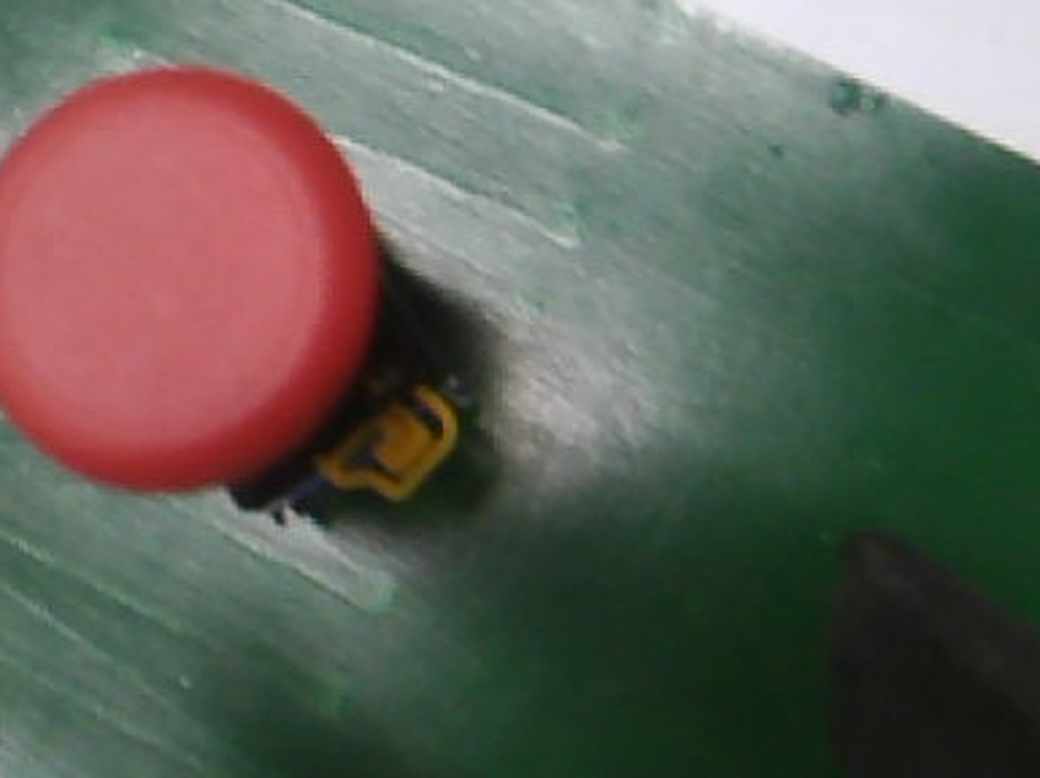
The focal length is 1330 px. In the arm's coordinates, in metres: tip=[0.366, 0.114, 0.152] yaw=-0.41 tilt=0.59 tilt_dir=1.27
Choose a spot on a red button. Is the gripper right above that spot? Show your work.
Red button: at (168, 268)
Where the gripper would land: (460, 636)
Gap right in the image: about -0.020 m
Gap up in the image: about 0.034 m
Image right, in the arm's axes = (cos(yaw), sin(yaw)) = (cos(-0.41), sin(-0.41)) = (0.917, -0.399)
Image up, in the arm's axes = (-sin(yaw), cos(yaw)) = (0.399, 0.917)
Move = gap right * image right + gap up * image up = -0.020 * (0.917, -0.399) + 0.034 * (0.399, 0.917) = (-0.005, 0.039) m
New position = tip + move = (0.366, 0.114) + (-0.005, 0.039) = (0.361, 0.153) m
Length of the move = sqrt((-0.005)^2 + 0.039^2) = 0.039 m
Lined up (within 0.02 m)? 0.039 >= 0.02, so no
